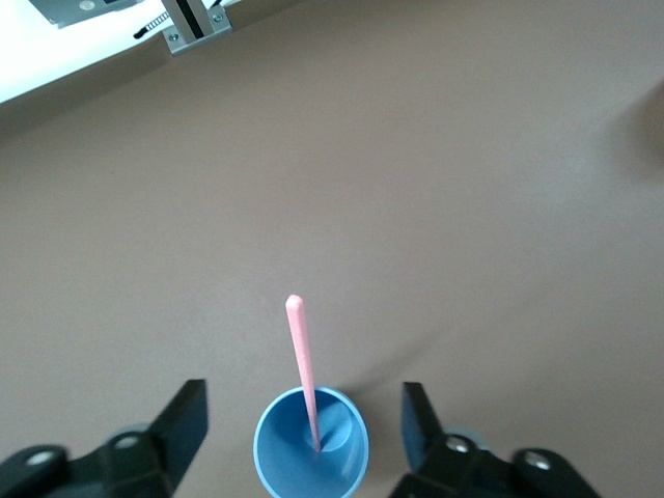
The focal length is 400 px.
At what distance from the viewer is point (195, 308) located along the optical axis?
407 millimetres

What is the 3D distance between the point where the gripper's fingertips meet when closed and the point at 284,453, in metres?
0.19

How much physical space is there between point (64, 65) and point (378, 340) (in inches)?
20.24

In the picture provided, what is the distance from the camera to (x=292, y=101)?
1.515 feet

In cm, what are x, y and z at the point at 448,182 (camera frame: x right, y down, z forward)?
(11.9, -7.2, 42.0)

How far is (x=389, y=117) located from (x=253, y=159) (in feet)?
0.52

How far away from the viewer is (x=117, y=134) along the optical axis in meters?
0.47

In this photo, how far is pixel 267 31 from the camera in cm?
49.1

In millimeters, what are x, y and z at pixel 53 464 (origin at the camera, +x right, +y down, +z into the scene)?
(-71, 54, 100)

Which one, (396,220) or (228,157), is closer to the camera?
(396,220)

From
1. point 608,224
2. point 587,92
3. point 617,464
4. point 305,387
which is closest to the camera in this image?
point 305,387

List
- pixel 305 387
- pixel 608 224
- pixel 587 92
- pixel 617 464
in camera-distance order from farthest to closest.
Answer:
pixel 587 92 > pixel 608 224 > pixel 617 464 > pixel 305 387

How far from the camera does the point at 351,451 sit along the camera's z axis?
0.34m

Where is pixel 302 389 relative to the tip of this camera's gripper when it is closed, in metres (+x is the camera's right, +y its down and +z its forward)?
(-0.012, 0.040, 0.123)

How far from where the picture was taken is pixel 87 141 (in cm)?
47.2

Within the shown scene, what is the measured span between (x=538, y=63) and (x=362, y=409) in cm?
41.9

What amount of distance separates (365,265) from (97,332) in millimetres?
284

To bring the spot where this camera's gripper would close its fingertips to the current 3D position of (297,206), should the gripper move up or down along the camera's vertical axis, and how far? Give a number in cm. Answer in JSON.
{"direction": "up", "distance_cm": 10.6}

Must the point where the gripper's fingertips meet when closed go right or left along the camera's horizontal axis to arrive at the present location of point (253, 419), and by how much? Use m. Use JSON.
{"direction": "left", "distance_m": 0.065}

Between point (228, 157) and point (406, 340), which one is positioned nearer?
point (406, 340)

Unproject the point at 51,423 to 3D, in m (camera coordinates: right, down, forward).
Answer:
(-0.277, 0.169, 0.388)

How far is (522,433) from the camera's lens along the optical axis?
1.159 ft

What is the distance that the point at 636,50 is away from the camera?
443 millimetres

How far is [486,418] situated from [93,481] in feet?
1.11

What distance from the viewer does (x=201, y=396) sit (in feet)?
0.49

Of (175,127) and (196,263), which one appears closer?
(196,263)

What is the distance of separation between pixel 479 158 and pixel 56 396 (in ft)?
1.62
